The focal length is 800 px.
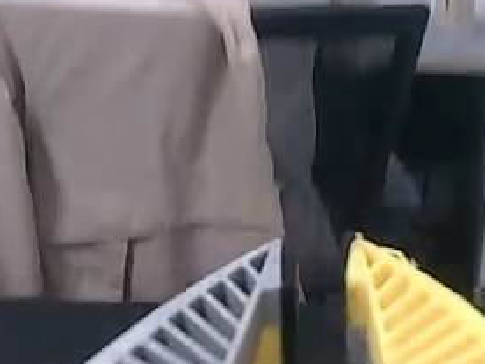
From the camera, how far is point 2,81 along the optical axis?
762 mm

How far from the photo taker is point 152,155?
80.1cm

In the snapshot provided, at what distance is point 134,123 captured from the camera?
31.27 inches

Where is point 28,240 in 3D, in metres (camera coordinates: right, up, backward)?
(-0.203, -0.054, -0.807)

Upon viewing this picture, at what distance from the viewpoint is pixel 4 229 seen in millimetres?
794

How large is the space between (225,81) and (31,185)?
0.696 feet

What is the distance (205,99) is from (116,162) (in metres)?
0.105

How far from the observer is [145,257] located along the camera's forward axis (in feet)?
2.732

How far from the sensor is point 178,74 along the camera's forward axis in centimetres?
78.2

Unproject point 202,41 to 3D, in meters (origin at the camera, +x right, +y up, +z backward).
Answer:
(-0.039, 0.136, -0.777)

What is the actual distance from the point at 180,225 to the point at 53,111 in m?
0.169

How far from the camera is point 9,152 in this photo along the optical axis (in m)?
0.778

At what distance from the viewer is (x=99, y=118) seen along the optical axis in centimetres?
79.4

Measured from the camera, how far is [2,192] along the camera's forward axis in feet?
2.578

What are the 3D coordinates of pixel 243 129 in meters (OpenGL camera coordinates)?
(0.001, 0.053, -0.804)

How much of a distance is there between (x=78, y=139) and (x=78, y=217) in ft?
0.255
